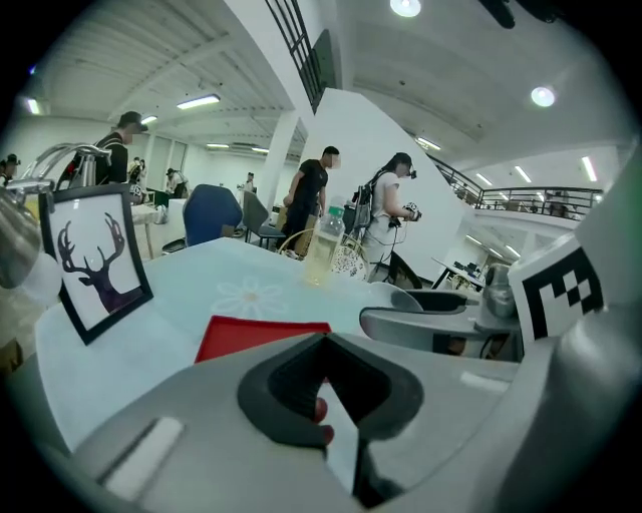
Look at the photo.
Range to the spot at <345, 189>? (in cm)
Approximately 282.1 cm.
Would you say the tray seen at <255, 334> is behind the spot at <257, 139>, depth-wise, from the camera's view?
no
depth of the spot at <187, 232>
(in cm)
The camera is 78.9 cm from the spot at <187, 232>.
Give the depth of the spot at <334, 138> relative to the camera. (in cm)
It's 257.1 cm away.
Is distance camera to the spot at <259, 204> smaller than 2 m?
yes
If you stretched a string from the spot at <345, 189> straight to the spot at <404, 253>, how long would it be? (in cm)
Estimated: 184.8 cm.
